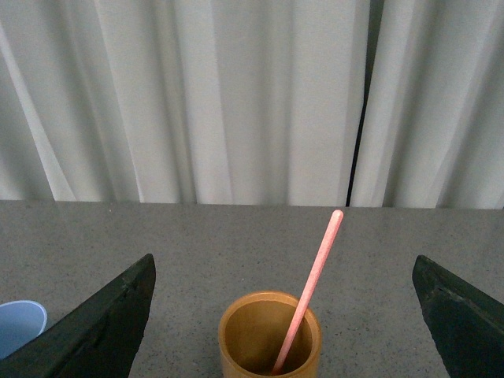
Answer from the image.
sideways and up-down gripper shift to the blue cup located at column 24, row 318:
232mm left / 190mm down.
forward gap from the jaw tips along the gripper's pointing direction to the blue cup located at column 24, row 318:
125mm.
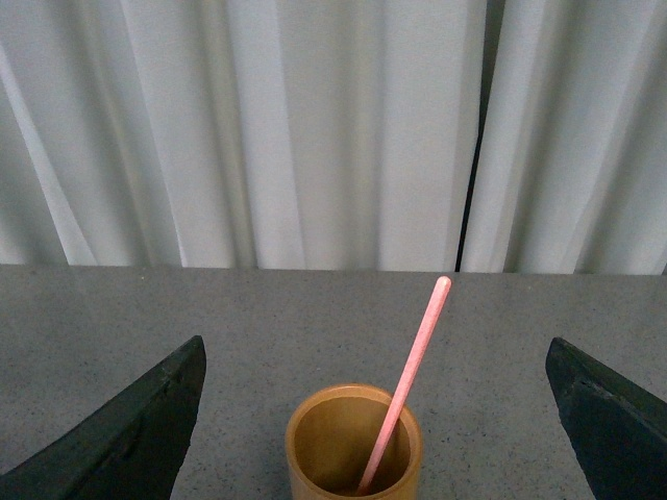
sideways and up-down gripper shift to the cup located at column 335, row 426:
7mm left / 182mm down.
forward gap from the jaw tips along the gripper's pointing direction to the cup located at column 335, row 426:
117mm.
